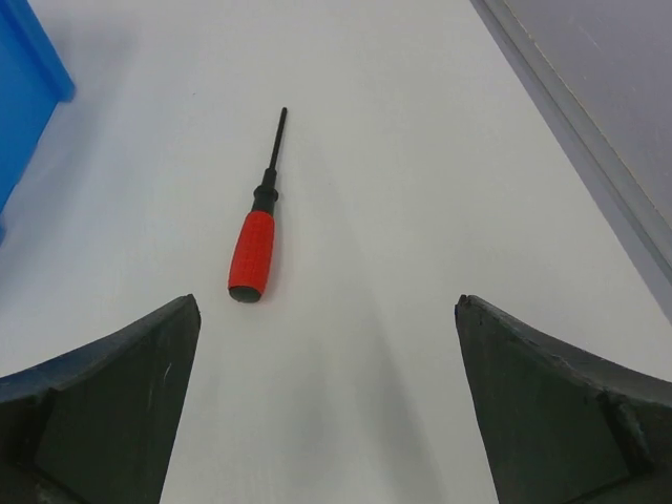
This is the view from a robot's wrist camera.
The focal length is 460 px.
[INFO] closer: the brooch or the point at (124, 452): No brooch in view.
[INFO] screwdriver (x, y): (253, 252)
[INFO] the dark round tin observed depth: Can't see any dark round tin.
